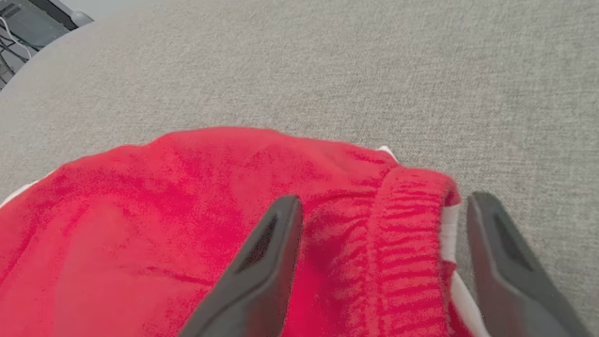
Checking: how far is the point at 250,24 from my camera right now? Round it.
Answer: 0.30 meters
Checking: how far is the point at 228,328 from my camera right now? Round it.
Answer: 0.08 meters
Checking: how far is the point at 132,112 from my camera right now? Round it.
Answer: 0.31 meters
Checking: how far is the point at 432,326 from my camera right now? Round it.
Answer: 0.10 meters
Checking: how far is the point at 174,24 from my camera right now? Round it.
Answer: 0.37 meters
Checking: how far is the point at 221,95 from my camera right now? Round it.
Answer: 0.26 meters
